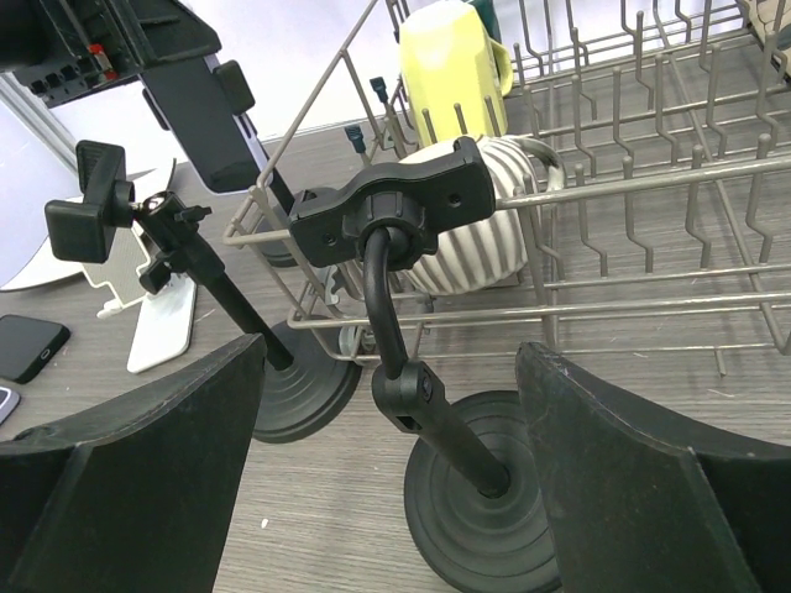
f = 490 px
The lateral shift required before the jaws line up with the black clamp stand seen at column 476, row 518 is 4.5cm right.
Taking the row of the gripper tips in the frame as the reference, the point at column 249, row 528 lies below it.
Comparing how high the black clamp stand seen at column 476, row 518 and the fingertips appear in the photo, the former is lower.
